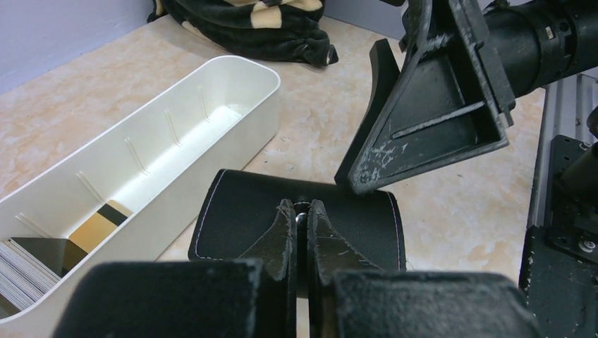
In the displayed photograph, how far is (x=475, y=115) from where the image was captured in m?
0.162

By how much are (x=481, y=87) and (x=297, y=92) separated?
35.1 cm

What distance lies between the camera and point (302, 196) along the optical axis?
172mm

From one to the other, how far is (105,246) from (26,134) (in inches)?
11.32

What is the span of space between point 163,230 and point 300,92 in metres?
0.293

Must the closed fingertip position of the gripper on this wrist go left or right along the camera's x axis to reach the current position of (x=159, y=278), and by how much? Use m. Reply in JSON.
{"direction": "left", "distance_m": 0.016}

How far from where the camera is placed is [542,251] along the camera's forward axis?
0.329 metres

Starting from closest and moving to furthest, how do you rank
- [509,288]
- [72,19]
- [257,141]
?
[509,288], [257,141], [72,19]

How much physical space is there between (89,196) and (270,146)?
208 mm

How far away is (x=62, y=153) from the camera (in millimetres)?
377

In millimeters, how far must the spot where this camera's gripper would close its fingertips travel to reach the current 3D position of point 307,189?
27

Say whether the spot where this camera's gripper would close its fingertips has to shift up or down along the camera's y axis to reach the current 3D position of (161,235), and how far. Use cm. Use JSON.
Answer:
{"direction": "down", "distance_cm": 4.3}

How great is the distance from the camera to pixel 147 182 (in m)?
0.354

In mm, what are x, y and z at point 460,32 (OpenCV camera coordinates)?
(79, -69, 152)

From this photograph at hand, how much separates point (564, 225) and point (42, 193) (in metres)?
0.533

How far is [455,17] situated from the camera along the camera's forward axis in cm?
15.1

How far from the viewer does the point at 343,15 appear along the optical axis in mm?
640

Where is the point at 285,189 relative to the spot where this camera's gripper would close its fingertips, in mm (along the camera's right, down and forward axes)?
(-10, -8, 24)

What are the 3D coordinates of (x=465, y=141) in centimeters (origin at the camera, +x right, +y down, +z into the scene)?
(8.8, -1.5, 16.6)

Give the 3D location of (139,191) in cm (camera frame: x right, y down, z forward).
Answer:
(-18.7, 2.6, 34.5)

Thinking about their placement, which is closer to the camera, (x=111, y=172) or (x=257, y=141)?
(x=111, y=172)

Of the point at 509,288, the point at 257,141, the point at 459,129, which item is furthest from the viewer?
the point at 257,141

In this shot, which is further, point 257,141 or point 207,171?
point 257,141

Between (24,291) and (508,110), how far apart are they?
13.58 inches

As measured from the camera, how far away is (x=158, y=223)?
27.2 centimetres

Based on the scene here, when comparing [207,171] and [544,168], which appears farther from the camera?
[544,168]

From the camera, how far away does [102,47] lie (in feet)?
1.737
